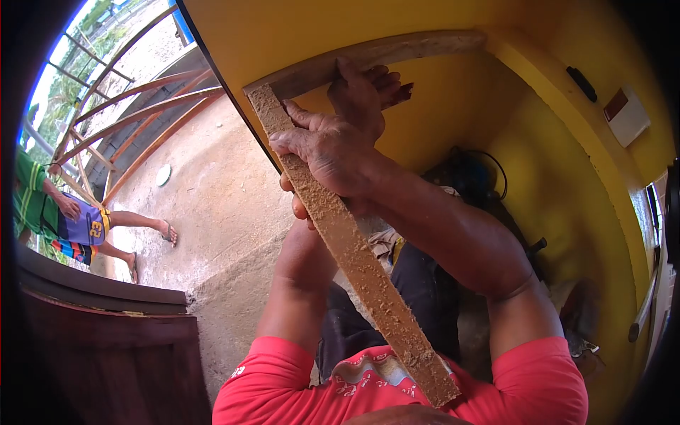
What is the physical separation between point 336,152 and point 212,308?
38.34 inches

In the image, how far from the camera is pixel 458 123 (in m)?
0.776

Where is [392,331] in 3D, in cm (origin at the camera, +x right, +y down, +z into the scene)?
(3.4, 8.9, 14.5)

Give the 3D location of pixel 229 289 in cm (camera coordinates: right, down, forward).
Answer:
(-51.3, 33.2, 81.4)

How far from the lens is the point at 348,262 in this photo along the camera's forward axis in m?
0.159

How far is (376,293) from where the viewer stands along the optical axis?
152 millimetres

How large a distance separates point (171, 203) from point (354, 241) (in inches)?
58.24

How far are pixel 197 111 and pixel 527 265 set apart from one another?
1.715 metres

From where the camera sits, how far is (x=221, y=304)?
783 mm

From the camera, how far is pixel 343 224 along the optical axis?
16.5 cm

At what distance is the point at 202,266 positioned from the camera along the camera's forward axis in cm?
90.9

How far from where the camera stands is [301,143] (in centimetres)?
16.2

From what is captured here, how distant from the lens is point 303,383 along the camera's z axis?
0.174m

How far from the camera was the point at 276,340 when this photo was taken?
19.4cm

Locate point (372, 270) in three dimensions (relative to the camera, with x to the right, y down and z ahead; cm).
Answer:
(1.9, 4.2, 15.6)
